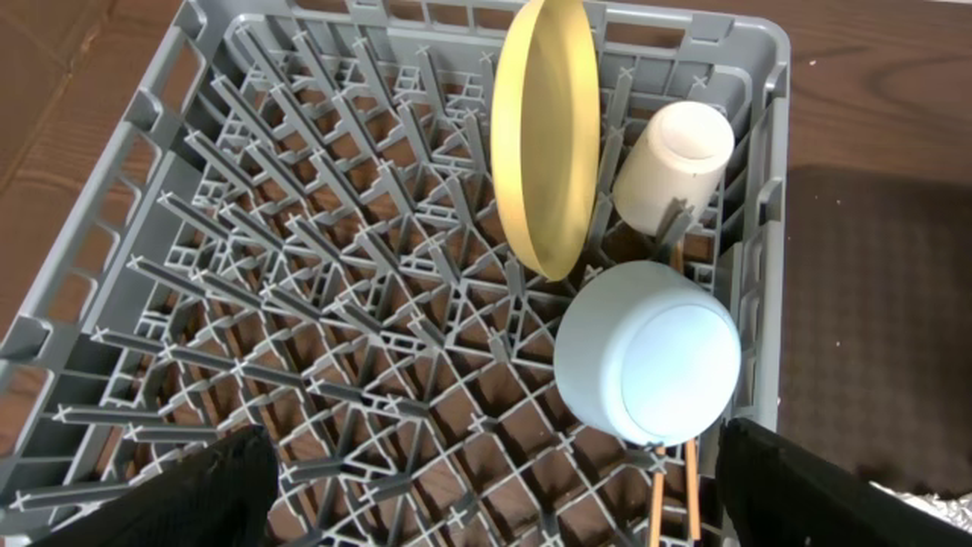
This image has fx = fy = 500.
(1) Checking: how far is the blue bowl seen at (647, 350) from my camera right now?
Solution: Estimated at 10.8 inches.
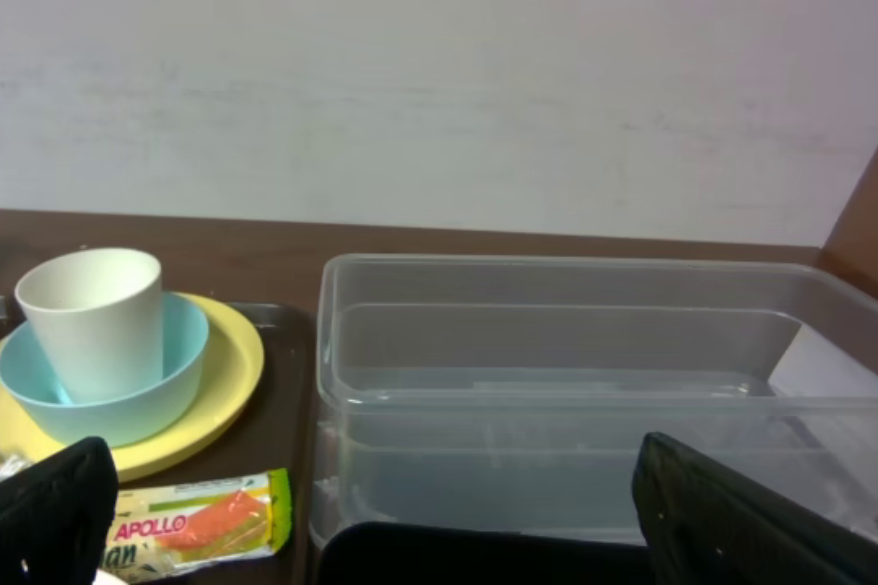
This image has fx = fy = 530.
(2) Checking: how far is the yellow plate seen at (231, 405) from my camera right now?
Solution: Estimated at 12.7 inches.
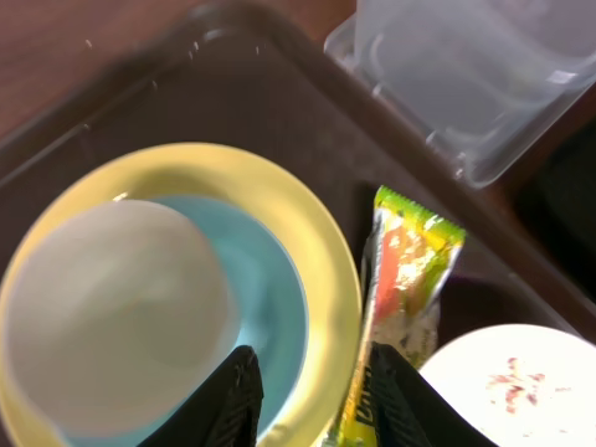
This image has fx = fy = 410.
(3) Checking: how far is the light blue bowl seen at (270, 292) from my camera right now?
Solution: Estimated at 7.8 inches.
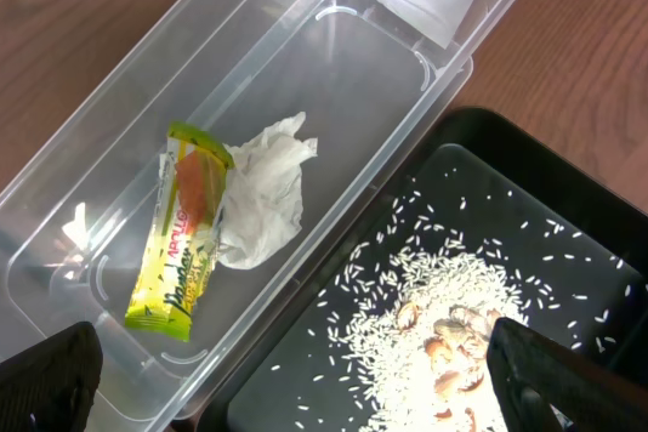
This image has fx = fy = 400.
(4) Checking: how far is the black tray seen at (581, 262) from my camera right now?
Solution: Estimated at 10.1 inches.
